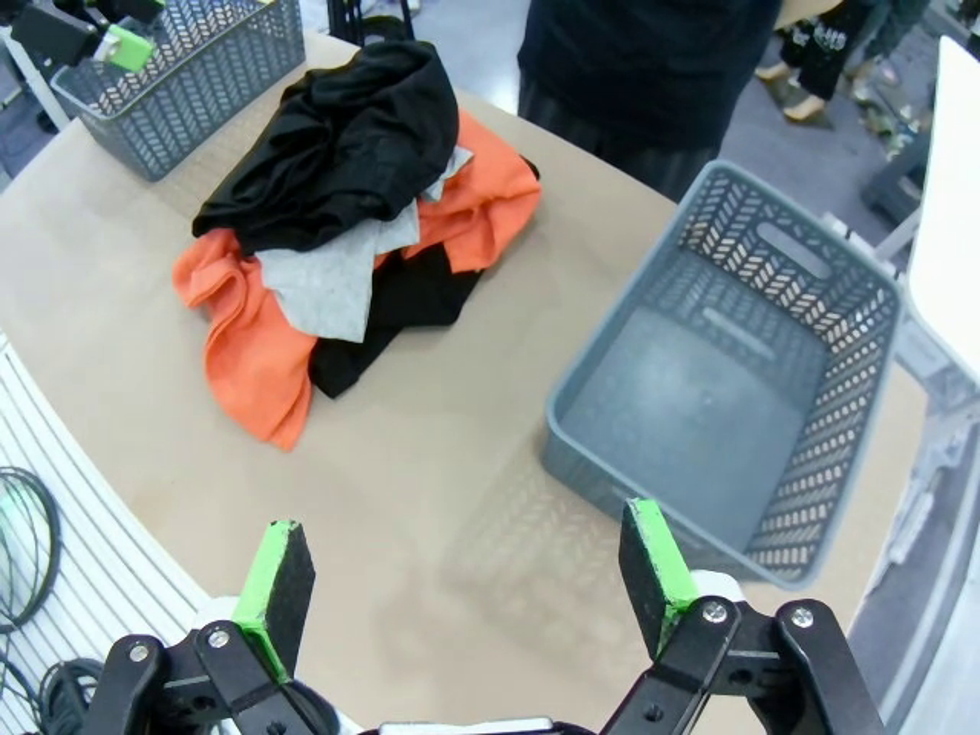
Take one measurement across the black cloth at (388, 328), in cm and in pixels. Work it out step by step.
Real size ≈ 16.1 cm
Endpoints: (333, 397), (446, 257)
Apparent size = sqrt((446 - 333)^2 + (397 - 257)^2) = 180 px
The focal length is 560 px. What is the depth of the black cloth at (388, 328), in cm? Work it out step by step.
Depth = focal length * real size / apparent size = 560 * 16.1 / 180 = 50.1 cm
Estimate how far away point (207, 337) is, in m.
0.496
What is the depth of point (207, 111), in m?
0.567
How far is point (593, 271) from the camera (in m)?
0.537
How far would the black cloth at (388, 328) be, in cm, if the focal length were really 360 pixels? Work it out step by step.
Depth = focal length * real size / apparent size = 360 * 16.1 / 180 = 32.2 cm
